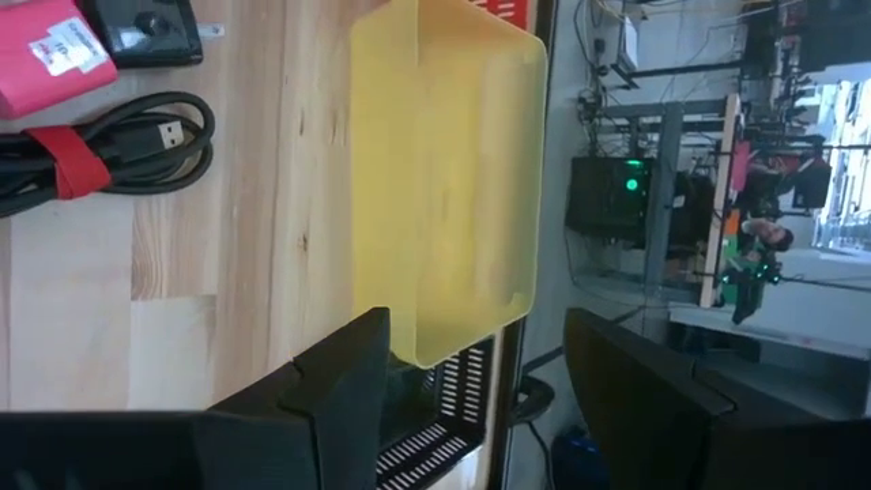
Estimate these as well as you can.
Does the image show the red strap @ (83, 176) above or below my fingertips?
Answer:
In the image, the red strap @ (83, 176) is above the fingertips.
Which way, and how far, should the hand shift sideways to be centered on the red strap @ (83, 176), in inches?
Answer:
Estimate: 6.1 in left.
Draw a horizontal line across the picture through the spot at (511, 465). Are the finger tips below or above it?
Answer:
The finger tips appear above the spot at (511, 465) in the picture.
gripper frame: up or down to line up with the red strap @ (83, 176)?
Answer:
Shift up.
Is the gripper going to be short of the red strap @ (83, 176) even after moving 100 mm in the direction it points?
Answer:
No
